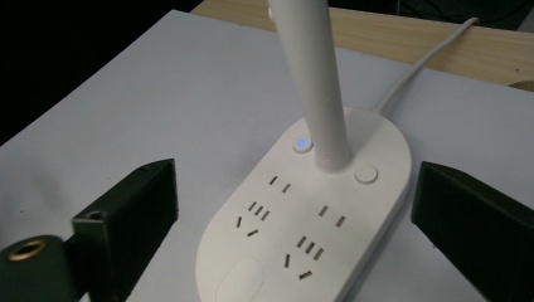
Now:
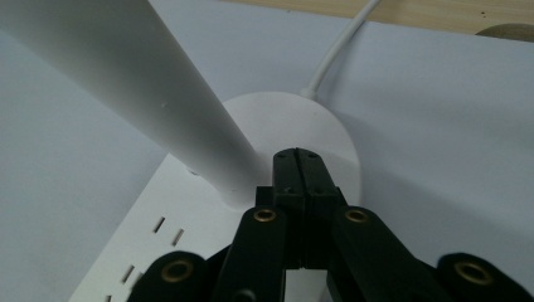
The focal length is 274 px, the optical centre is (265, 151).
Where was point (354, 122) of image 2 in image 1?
[407, 136]
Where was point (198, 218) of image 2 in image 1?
[300, 178]
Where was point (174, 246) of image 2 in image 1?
[284, 193]
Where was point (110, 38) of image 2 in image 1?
[324, 72]
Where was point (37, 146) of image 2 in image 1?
[165, 128]
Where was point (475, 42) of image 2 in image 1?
[506, 91]
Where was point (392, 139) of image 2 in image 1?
[434, 149]
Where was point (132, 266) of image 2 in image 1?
[255, 202]
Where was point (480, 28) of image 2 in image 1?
[513, 81]
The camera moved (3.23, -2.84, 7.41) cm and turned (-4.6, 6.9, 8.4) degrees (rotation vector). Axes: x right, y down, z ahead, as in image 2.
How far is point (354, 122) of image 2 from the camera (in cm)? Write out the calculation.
Same point in image 1: (407, 136)
Lens distortion: small
Corrected for the turn = (407, 136) rotated by (4.6, -6.9, -8.4) degrees = (364, 98)
Disparity in y = 98 - 122 = -24 px
Pixels from centre = 98 - 151 = -53 px
Depth = (focal length × move down - pixels from centre × move ahead) / disparity = (274 × (-2.84) - (-53) × 7.41) / (-24) = (-778.16 - (-392.73)) / (-24) = -385.43 / (-24) = 16.1 cm
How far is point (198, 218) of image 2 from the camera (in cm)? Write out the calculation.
Same point in image 1: (300, 178)
Lens distortion: small
Corrected for the turn = (300, 178) rotated by (4.6, -6.9, -8.4) degrees = (269, 153)
Disparity in x = 269 - 198 = 71 px
Pixels from centre = 269 - 265 = 4 px
Depth = (focal length × move right - pixels from centre × move ahead) / disparity = (274 × 3.23 - 4 × 7.41) / 71 = (885.02 - 29.64) / 71 = 855.38 / 71 = 12.0 cm
